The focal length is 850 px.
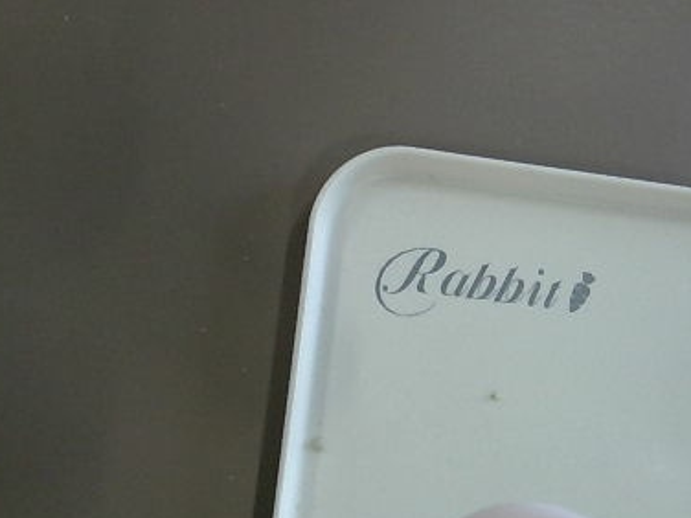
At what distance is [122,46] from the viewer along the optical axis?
32.8 centimetres

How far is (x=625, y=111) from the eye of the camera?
0.352 meters

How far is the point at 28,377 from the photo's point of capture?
1.019 feet

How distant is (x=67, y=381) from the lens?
312 millimetres

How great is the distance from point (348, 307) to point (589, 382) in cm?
10.1

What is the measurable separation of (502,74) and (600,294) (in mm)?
97

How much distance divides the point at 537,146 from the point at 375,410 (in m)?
0.124

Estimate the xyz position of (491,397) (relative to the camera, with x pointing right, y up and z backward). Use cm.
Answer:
(5.7, -5.4, -33.1)

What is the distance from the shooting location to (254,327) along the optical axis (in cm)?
32.3

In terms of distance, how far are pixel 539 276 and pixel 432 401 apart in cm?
6.6

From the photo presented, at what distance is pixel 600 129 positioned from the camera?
0.349 metres

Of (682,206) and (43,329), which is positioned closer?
(43,329)

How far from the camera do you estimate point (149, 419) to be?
31.4 cm

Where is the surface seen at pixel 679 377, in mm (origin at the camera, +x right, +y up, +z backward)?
(135, -48, -341)

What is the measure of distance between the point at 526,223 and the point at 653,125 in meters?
0.069

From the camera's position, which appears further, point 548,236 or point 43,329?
point 548,236

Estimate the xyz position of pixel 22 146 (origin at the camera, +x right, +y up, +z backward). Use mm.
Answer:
(-119, 42, -319)

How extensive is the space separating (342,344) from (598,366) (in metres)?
0.103

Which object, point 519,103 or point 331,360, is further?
point 519,103

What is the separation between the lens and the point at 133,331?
0.317 m

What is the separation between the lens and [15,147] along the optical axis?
0.318 metres
